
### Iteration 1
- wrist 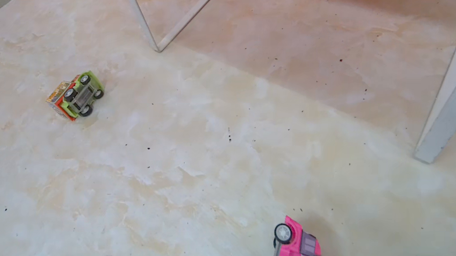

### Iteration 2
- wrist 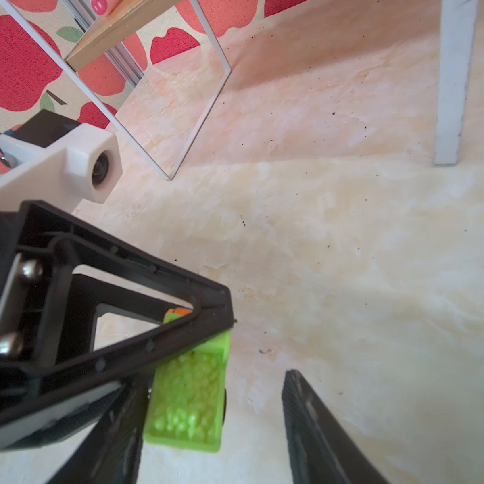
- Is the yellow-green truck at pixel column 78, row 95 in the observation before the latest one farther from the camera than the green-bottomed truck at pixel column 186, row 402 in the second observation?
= yes
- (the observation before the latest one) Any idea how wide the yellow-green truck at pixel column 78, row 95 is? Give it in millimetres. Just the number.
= 53
